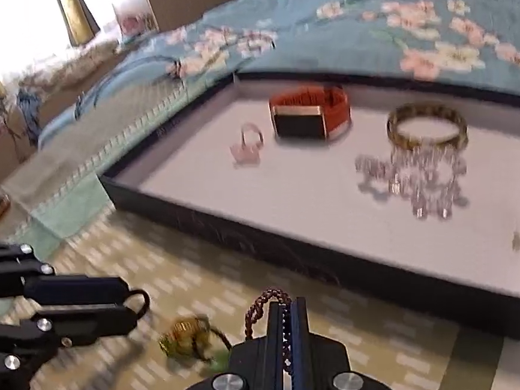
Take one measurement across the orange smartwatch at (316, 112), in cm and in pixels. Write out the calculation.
Physical size ≈ 6.2 cm
Endpoints: (271, 112), (349, 112)
Apparent size = 349 - 271 = 78 px
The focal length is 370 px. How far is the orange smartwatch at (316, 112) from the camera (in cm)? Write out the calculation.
Depth = focal length × physical size / apparent size = 370 × 6.2 / 78 = 29.4 cm
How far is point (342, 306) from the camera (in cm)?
17.6
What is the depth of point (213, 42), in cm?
95.2
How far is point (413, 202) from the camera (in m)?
0.21
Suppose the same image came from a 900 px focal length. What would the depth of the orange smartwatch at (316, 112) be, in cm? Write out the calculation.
Depth = focal length × physical size / apparent size = 900 × 6.2 / 78 = 71.5 cm
